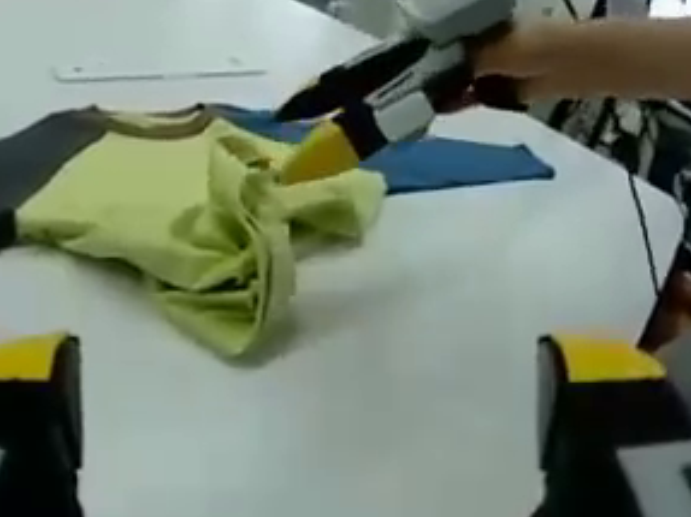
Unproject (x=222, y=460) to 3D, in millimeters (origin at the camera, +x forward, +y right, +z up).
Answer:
(228, -56, -101)

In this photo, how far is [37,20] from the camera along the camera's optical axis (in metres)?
0.608

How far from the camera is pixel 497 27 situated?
0.285m

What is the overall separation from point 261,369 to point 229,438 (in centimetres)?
5.1

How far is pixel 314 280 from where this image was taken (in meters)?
0.356

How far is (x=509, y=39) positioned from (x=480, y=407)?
0.228 meters

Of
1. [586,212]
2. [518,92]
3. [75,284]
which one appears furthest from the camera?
[586,212]

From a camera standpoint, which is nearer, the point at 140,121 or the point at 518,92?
the point at 518,92

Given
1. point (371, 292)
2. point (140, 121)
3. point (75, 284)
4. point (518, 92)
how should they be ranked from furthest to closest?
point (140, 121) → point (371, 292) → point (518, 92) → point (75, 284)

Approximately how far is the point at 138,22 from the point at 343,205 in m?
0.583

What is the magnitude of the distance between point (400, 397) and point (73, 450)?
0.735ft

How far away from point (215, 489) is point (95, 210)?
0.647ft

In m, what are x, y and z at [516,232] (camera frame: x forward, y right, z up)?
(0.497, 0.173, 0.021)

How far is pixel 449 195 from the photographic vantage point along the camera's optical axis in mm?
520

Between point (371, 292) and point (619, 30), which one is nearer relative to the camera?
point (619, 30)

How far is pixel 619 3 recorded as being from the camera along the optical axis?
0.829 meters

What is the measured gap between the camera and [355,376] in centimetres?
29.8

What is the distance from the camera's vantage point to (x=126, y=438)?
218 mm

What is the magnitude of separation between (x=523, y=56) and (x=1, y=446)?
0.315 metres

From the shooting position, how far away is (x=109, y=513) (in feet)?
0.608

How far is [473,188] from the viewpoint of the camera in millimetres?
549

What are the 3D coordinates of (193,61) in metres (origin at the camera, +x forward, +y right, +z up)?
(0.633, -0.208, 0.265)

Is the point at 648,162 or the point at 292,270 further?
the point at 648,162
